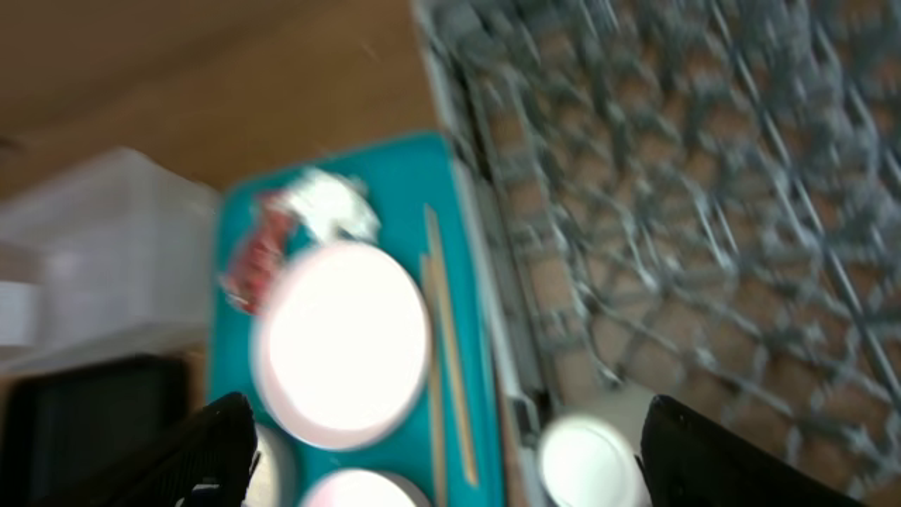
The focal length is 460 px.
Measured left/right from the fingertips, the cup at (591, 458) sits 0.078 m right.
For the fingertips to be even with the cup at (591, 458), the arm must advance 0.105 m.
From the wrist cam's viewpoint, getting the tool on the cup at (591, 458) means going down.
